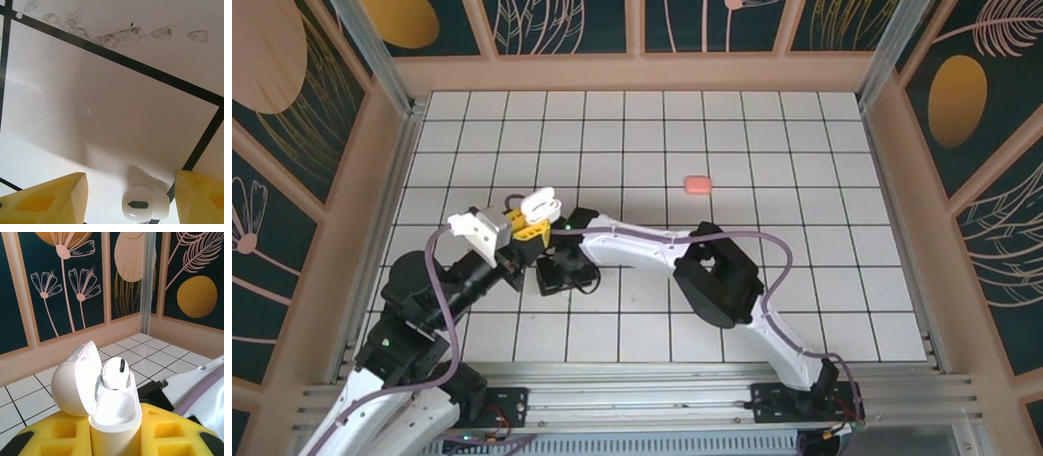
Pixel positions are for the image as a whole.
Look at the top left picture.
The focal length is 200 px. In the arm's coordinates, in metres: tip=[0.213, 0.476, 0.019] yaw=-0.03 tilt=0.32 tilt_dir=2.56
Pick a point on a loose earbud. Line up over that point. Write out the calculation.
Loose earbud: pixel (145, 203)
Going straight down, the gripper lands at: (133, 175)
Error right in the image ≈ 0.008 m
Error up in the image ≈ -0.007 m
Image right, in the arm's axes = (cos(yaw), sin(yaw)) = (cos(-0.03), sin(-0.03)) = (1.000, -0.030)
Image up, in the arm's axes = (-sin(yaw), cos(yaw)) = (0.030, 1.000)
Move = error right · image right + error up · image up = 0.008 · (1.000, -0.030) + (-0.007) · (0.030, 1.000) = (0.008, -0.007) m
Target = tip + move = (0.213, 0.476) + (0.008, -0.007) = (0.221, 0.469) m
Distance to move = √(0.008² + (-0.007)²) = 0.011 m
Lined up already (within 0.02 m)? 0.011 < 0.02, so yes
